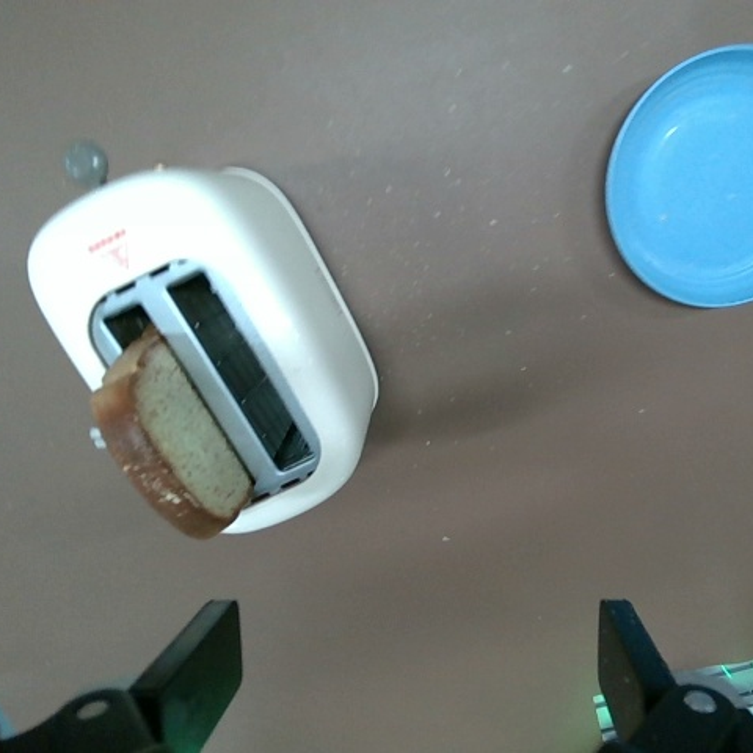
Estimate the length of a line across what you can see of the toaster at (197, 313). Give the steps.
True size ≈ 21.8 cm
Endpoints: (121, 179), (309, 508)
Size in pixels = sqrt((309 - 121)^2 + (508 - 179)^2) = 379 px
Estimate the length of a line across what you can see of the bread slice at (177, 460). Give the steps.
True size ≈ 10.2 cm
Endpoints: (116, 363), (220, 528)
Size in pixels = sqrt((220 - 116)^2 + (528 - 363)^2) = 195 px
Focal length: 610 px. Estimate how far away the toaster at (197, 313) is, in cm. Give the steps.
Depth = focal length * true size / size in pixels = 610 * 21.8 / 379 = 35.1 cm
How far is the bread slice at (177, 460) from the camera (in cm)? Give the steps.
Depth = focal length * true size / size in pixels = 610 * 10.2 / 195 = 31.9 cm
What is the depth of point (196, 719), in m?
0.126
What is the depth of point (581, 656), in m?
0.639
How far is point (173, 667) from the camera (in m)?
0.117
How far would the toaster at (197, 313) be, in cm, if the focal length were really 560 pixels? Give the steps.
Depth = focal length * true size / size in pixels = 560 * 21.8 / 379 = 32.2 cm
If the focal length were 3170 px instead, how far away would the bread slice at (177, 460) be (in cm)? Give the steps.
Depth = focal length * true size / size in pixels = 3170 * 10.2 / 195 = 165.8 cm
